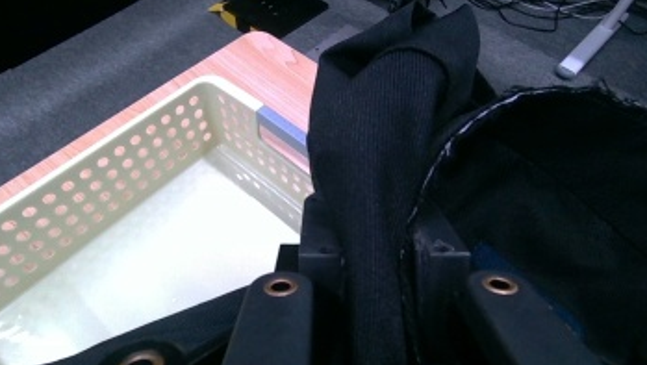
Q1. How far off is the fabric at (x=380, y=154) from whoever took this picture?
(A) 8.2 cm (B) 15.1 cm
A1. A

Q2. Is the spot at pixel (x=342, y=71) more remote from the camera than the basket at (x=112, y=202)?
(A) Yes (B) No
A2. B

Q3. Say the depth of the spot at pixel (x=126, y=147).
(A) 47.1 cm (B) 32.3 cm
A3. B

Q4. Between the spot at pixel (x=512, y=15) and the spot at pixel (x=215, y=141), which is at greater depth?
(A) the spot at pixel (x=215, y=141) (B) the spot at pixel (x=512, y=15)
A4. B

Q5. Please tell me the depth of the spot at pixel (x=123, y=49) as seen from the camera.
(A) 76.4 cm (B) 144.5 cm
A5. B

